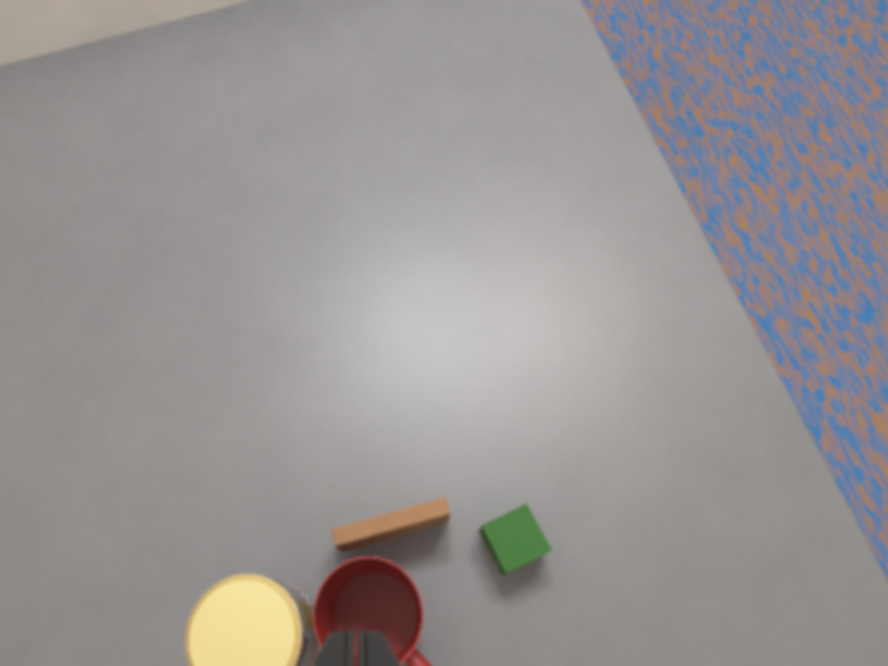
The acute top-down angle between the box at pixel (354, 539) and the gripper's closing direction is 15 deg.
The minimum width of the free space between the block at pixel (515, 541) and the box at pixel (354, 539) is 24 mm.
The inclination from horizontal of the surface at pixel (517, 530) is 0 deg.
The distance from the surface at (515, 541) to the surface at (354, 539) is 118 mm.
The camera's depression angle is 68 deg.
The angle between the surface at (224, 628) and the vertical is 90 deg.
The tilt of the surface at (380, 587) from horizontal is 0 deg.
